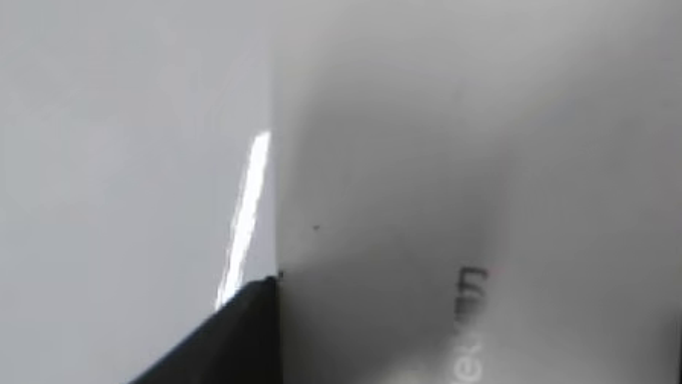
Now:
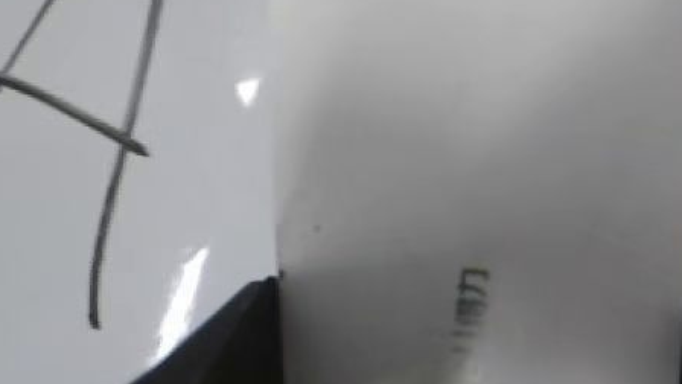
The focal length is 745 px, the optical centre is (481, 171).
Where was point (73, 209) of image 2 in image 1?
out of view
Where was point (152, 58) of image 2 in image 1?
out of view
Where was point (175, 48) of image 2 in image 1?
out of view
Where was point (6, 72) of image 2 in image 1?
out of view
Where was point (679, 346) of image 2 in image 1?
on the gripper
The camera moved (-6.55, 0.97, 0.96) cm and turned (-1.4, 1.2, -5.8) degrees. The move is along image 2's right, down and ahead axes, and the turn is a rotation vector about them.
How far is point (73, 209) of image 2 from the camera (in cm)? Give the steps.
Same point in image 1: out of view, so can't triangulate
Estimated depth: about 17.3 cm
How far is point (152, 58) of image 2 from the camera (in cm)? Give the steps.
Same point in image 1: out of view, so can't triangulate
Estimated depth: about 15.7 cm
